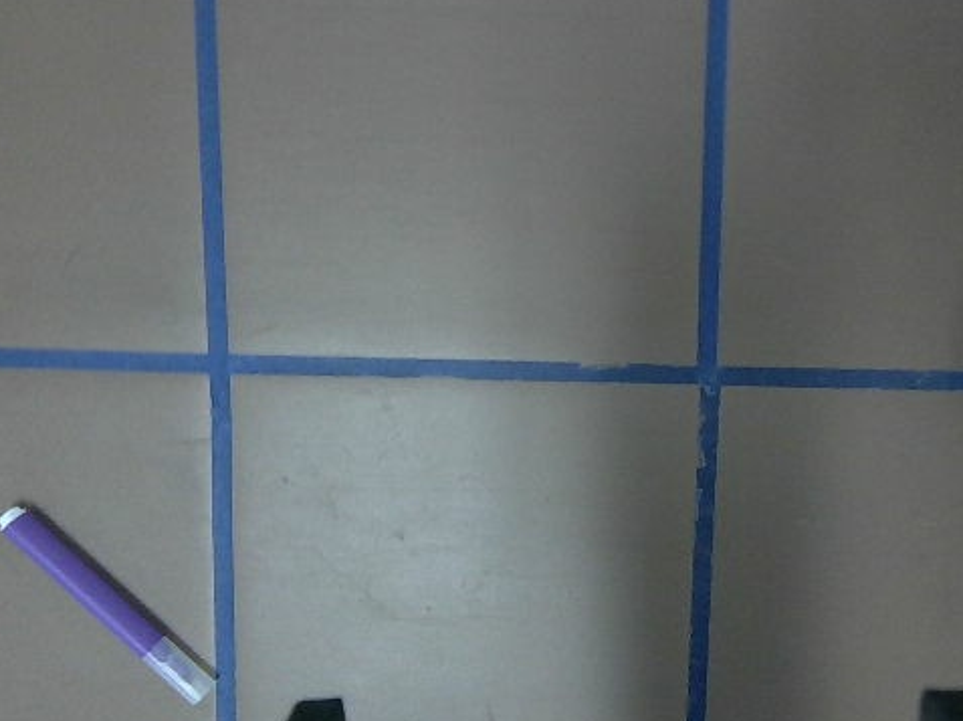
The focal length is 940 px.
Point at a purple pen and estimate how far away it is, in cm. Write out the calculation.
Position in the image: (21, 526)
Edges: (7, 512), (205, 693)
Span in pixels = √((205 - 7)² + (693 - 512)²) = 268 px
Real span ≈ 13.4 cm
Distance = focal length · real span / span in pixels = 940 · 13.4 / 268 = 47.0 cm
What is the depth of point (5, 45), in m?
0.439
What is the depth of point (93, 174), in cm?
44.7
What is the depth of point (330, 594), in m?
0.476
